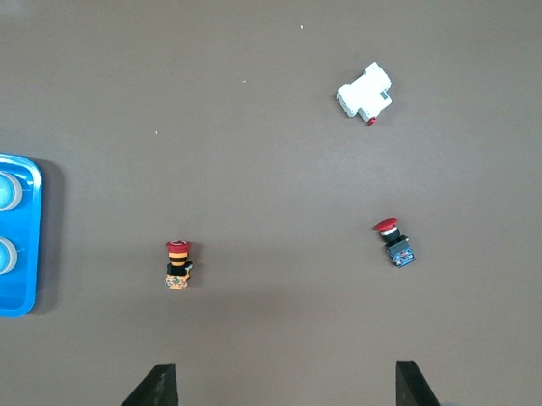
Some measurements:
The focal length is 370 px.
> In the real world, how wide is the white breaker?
8.3 centimetres
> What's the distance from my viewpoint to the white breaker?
57.9 centimetres
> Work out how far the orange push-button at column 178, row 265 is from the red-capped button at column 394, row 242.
35.7 centimetres
